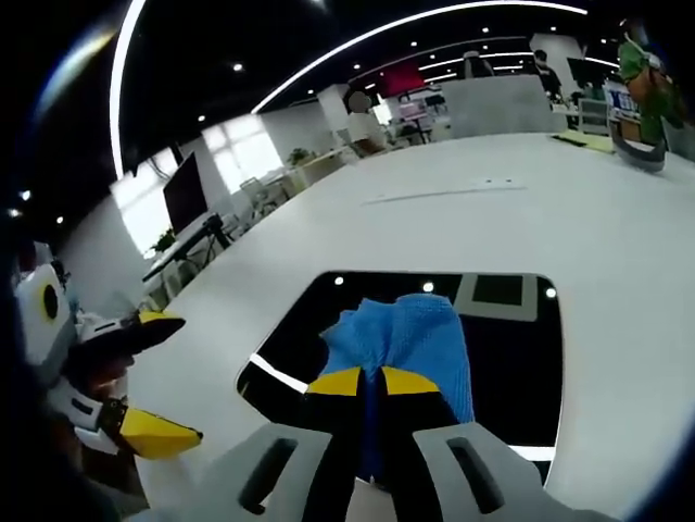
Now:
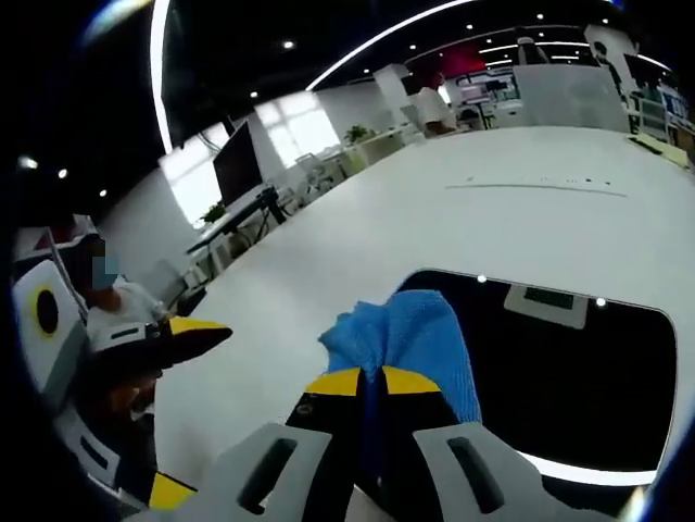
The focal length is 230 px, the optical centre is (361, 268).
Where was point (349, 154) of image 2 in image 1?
[291, 177]
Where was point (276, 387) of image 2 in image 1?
[223, 371]
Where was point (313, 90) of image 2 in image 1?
[258, 113]
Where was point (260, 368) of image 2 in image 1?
[211, 360]
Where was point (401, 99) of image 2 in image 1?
[342, 119]
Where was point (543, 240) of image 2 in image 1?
[427, 237]
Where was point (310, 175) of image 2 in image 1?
[254, 200]
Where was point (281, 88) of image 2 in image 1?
[228, 112]
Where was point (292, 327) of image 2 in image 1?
[234, 327]
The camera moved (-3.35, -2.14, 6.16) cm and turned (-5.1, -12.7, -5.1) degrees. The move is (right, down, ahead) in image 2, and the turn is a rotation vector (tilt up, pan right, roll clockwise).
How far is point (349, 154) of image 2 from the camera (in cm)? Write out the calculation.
In image 1: (291, 177)
Lens distortion: too large to triangulate
Depth ≈ 337.2 cm
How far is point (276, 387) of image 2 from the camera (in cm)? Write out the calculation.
In image 1: (223, 371)
Lens distortion: too large to triangulate
Depth ≈ 15.9 cm
